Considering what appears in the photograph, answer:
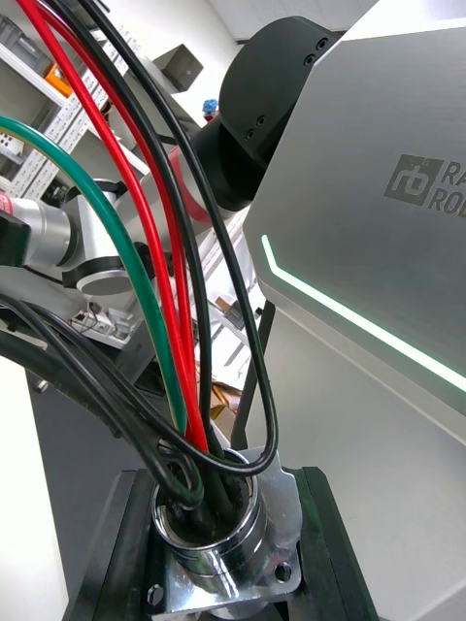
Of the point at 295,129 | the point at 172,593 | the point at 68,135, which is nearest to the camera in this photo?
the point at 172,593

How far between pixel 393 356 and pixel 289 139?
13.1 centimetres

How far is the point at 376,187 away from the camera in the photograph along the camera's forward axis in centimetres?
15.5

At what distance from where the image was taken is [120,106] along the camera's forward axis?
89mm

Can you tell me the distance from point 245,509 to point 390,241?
0.357ft

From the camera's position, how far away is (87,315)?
3.014 metres

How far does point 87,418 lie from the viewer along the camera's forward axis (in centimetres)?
229.1

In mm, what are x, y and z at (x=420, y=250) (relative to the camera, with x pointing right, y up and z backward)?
(67, 21, -133)

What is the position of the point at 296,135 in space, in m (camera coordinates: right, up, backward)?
(0.035, 0.092, -0.201)

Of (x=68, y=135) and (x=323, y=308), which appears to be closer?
(x=323, y=308)

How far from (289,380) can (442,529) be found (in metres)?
0.092

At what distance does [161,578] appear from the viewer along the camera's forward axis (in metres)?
0.086

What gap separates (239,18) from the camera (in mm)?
3177

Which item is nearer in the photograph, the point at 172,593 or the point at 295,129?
the point at 172,593

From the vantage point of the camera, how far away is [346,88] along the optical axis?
17.7 cm

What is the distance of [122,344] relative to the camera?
3342mm

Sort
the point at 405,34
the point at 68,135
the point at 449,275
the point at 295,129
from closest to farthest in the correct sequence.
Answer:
1. the point at 449,275
2. the point at 405,34
3. the point at 295,129
4. the point at 68,135

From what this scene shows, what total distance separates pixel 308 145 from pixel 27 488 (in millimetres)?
620

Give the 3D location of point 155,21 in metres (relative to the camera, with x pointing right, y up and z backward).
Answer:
(-0.496, 1.930, -2.524)

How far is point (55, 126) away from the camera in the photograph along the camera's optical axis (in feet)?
7.304

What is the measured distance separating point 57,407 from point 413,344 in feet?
7.819

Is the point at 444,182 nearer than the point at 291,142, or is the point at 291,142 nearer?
the point at 444,182

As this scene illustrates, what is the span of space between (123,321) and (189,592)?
11.031 ft
